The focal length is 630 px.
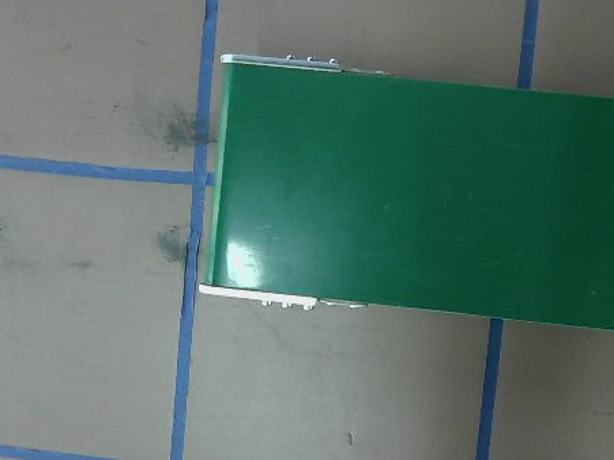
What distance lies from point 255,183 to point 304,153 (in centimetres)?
3.8

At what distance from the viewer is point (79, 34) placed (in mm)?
510

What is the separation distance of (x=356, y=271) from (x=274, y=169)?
0.086 m

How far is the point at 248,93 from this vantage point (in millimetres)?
419

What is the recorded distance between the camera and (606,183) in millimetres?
395

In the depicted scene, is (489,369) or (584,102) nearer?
(584,102)

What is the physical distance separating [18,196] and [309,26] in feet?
0.884

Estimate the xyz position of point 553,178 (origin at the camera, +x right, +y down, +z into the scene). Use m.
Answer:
(0.158, -0.033, 0.399)

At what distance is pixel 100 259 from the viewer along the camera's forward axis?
0.512 m

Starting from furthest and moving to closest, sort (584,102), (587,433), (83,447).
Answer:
(83,447), (587,433), (584,102)

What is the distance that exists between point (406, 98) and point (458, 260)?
0.363 ft

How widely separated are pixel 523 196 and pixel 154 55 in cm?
30.1

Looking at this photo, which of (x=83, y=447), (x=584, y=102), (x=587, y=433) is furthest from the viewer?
(x=83, y=447)

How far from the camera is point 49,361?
519mm

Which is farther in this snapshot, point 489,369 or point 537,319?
point 489,369

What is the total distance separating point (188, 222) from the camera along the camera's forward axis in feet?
1.650

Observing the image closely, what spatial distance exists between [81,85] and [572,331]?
1.406ft

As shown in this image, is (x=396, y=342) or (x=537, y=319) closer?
(x=537, y=319)

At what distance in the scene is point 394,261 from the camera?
0.411 metres

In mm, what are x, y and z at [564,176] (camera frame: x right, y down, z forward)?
(165, -35, 398)

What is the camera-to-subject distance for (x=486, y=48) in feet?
1.551

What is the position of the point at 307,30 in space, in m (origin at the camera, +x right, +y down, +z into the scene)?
(0.000, -0.153, 0.489)

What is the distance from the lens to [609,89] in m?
0.463
